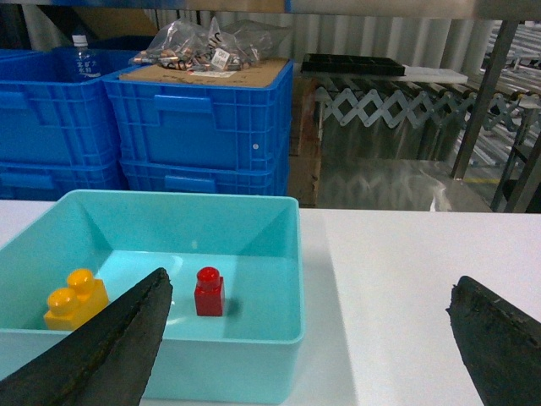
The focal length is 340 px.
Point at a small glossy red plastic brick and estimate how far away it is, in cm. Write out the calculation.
Position in the image: (209, 288)
Opposite edges: (194, 291), (223, 291)
Apparent span = 223 − 194 = 29 px
Physical span ≈ 3.2 cm
Depth = focal length × physical span ÷ apparent span = 340 × 3.2 ÷ 29 = 37.5 cm
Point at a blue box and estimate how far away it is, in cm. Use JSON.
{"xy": [119, 238], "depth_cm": 49.5}
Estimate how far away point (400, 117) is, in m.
1.473
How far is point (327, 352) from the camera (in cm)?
37.3
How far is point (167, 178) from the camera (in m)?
0.669
